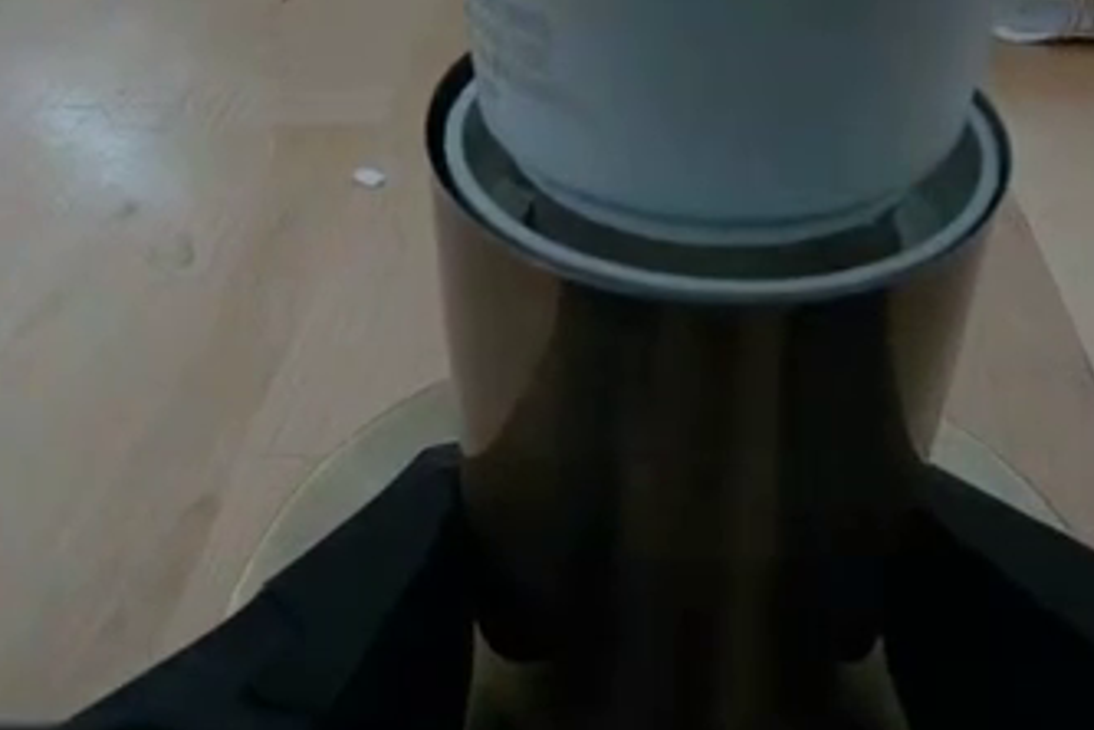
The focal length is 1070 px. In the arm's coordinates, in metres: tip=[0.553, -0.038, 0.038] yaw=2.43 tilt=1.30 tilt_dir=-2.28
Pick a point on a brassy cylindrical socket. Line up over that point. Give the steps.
Brassy cylindrical socket: pixel (704, 425)
Spot straight below the gripper: (668, 686)
Offset right in the image ~ 0.000 m
Offset up in the image ~ -0.025 m, after correcting for the viewing angle (in raw pixels, the point is above the landing spot)
Image right, in the arm's axes = (cos(yaw), sin(yaw)) = (cos(2.43), sin(2.43)) = (-0.757, 0.653)
Image up, in the arm's axes = (-sin(yaw), cos(yaw)) = (-0.653, -0.757)
Move = offset right * image right + offset up * image up = 0.000 * (-0.757, 0.653) + (-0.025) * (-0.653, -0.757) = (0.016, 0.019) m
Goal = tip + move = (0.553, -0.038) + (0.016, 0.019) = (0.569, -0.019) m
Length of the move = sqrt(0.016**2 + 0.019**2) = 0.025 m
Lined up before moving (within 0.02 m)? 0.025 >= 0.02, so no
